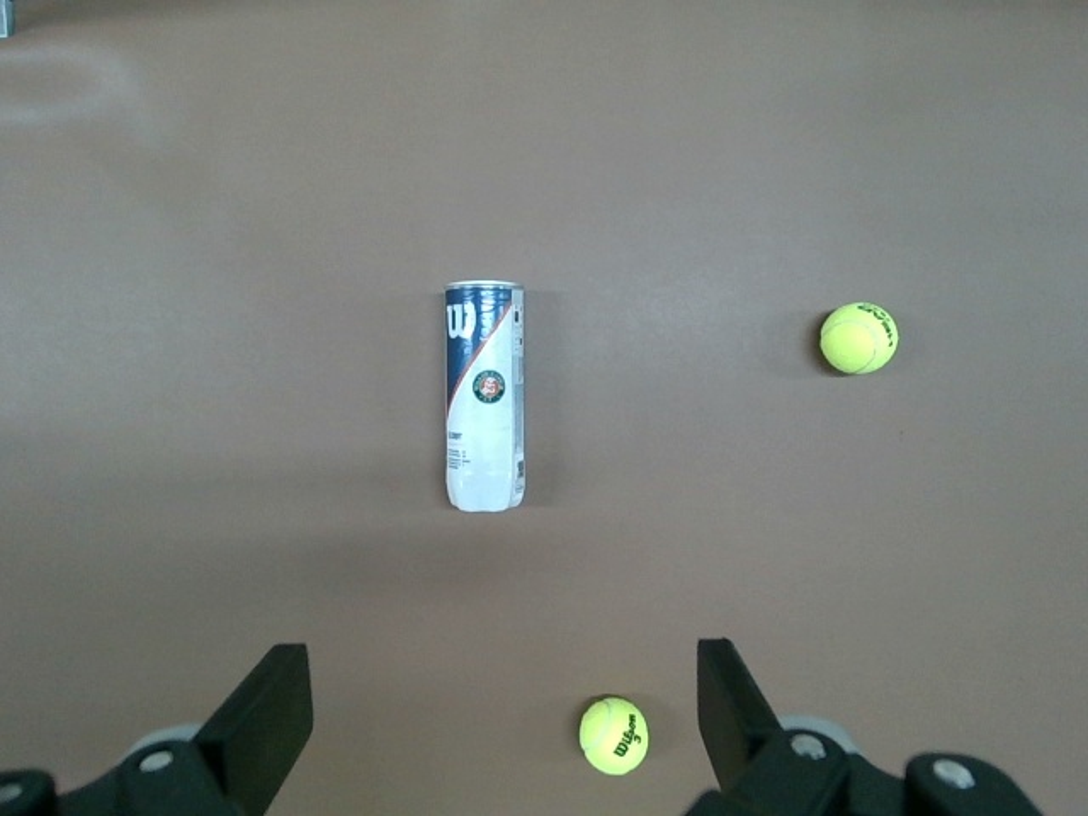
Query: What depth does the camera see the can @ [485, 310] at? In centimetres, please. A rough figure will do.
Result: 58 cm
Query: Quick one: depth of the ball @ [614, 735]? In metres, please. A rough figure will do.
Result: 0.62 m
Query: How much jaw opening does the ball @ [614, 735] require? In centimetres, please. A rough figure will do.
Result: 7 cm
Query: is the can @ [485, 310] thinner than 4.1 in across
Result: yes
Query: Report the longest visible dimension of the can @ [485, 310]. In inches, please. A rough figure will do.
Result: 8 in
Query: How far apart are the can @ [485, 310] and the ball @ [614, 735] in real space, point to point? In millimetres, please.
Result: 415 mm
